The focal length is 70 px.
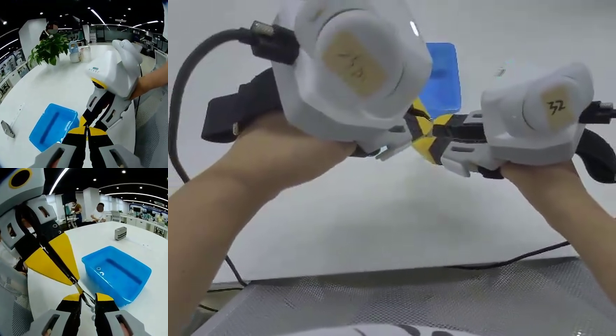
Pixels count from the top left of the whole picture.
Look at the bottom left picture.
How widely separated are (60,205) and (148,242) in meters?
4.646

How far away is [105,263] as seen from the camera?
0.251m

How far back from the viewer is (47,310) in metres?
0.127

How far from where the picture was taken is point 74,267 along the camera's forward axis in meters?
0.069

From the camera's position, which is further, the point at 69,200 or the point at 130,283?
the point at 69,200

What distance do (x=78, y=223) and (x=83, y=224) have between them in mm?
231

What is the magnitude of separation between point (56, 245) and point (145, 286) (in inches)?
9.54

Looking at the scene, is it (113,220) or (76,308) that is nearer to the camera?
(76,308)

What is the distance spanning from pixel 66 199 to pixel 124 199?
18.930ft

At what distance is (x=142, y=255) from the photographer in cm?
26.0

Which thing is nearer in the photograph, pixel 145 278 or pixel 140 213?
pixel 145 278

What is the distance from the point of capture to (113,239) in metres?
0.426

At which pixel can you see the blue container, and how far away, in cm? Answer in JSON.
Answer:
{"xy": [134, 288], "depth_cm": 14.5}

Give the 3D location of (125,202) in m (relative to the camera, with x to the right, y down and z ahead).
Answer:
(3.521, -4.387, 4.592)

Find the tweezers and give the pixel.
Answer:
(79, 288)

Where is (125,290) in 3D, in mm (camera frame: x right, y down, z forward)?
(106, 100, 151)

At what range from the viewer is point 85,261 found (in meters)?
0.196

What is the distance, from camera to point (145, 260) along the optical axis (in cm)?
23.1

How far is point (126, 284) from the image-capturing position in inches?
6.45
